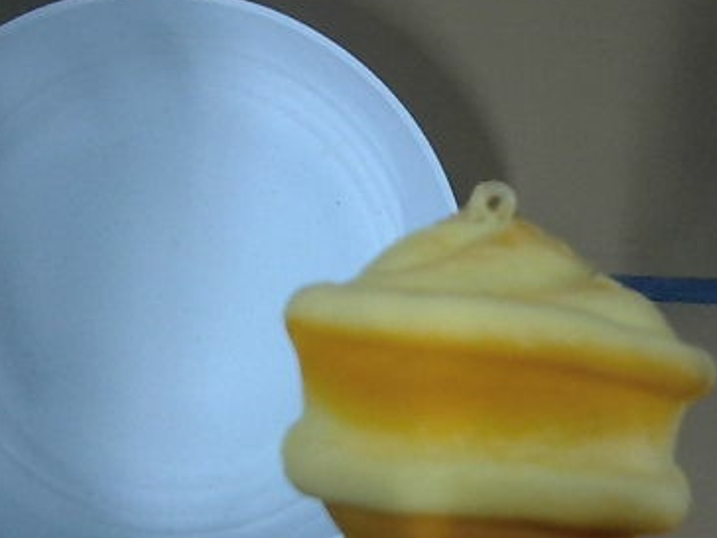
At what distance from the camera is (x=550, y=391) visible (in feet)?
0.374

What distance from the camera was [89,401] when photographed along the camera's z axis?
367 mm

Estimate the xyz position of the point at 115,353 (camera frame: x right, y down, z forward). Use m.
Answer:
(-0.095, 0.033, 0.365)

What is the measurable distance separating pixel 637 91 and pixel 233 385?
0.624 ft

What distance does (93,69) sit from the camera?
0.321m

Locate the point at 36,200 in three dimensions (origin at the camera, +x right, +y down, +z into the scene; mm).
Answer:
(-120, -26, 347)

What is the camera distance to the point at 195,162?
1.129 feet

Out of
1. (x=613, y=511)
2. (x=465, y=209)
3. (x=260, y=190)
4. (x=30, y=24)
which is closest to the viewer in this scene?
(x=613, y=511)

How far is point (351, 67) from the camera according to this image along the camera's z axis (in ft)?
0.995

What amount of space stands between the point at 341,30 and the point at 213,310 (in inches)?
4.62

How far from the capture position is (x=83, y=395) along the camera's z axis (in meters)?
0.367

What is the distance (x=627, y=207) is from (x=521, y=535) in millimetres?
244

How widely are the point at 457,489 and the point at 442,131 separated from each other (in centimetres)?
23.7

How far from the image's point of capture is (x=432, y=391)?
0.116m

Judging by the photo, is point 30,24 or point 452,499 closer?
point 452,499

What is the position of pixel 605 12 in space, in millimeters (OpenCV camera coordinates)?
(88, -91, 321)

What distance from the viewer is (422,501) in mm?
114

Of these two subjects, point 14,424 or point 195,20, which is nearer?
point 195,20

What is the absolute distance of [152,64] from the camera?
0.322 m

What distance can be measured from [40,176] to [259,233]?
8.2 cm

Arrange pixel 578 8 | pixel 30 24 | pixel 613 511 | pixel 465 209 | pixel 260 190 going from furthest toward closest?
pixel 260 190 > pixel 578 8 > pixel 30 24 > pixel 465 209 > pixel 613 511

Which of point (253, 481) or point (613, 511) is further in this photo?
point (253, 481)

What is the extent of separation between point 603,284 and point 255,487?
251 mm
